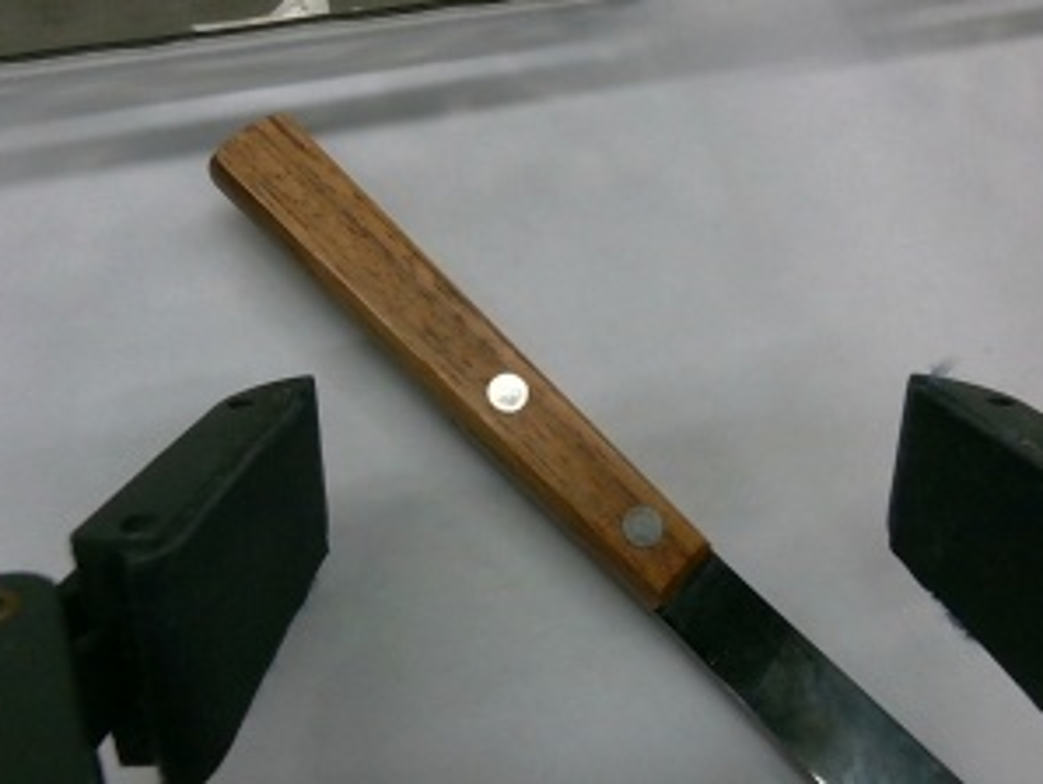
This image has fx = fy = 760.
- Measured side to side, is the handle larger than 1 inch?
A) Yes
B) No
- B)
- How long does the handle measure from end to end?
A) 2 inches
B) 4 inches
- B)
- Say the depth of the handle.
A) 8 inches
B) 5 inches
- B)
